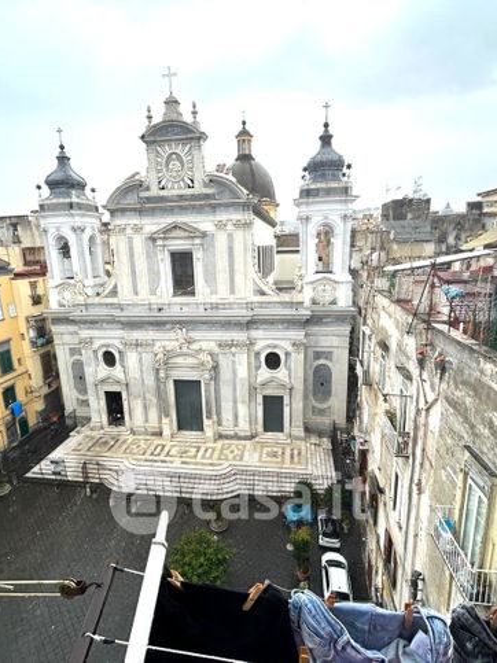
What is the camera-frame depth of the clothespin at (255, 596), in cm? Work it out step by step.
Opposite edges: (265, 580), (243, 610)
Real size across the line of sight ≈ 29.7 cm
Size in pixels = sqrt((265 - 243)^2 + (610 - 580)^2) = 37 px
Focal length ≈ 390 px
Distance = focal length * real size / size in pixels = 390 * 29.7 / 37 = 313.1 cm
